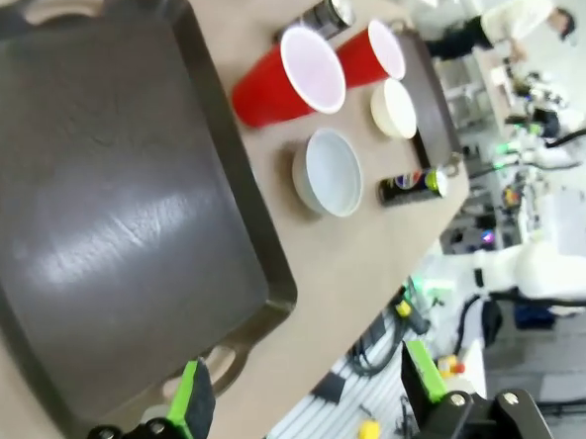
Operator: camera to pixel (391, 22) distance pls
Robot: 78.1 cm
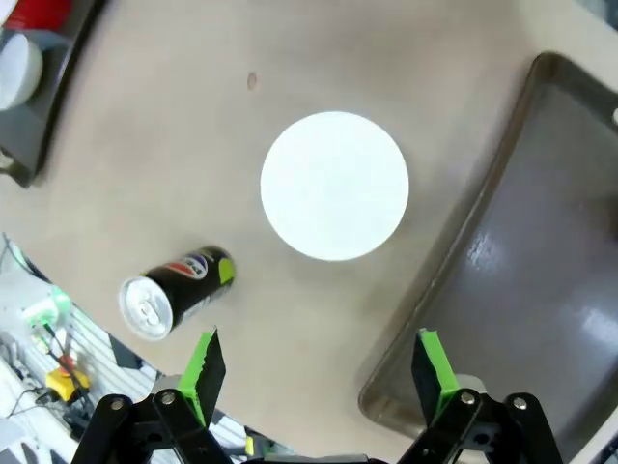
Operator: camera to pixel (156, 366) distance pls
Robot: 39.3 cm
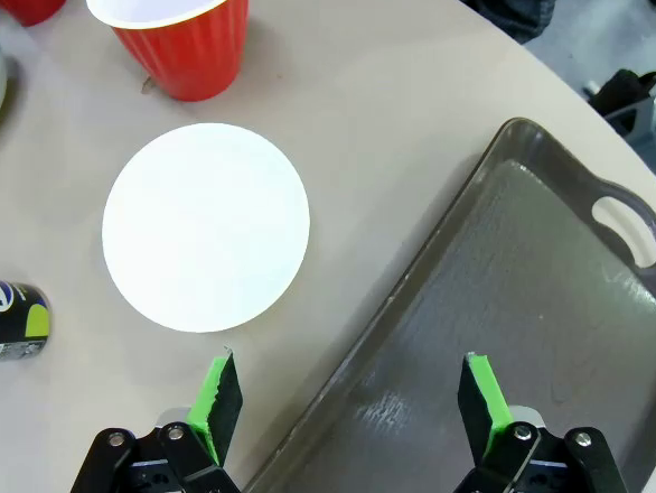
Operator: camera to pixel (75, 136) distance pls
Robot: 25.5 cm
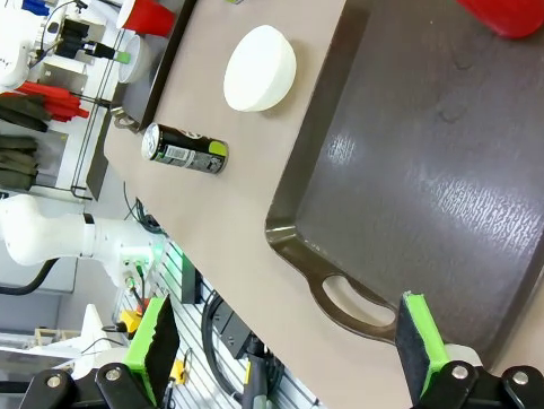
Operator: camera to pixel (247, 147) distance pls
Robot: 55.5 cm
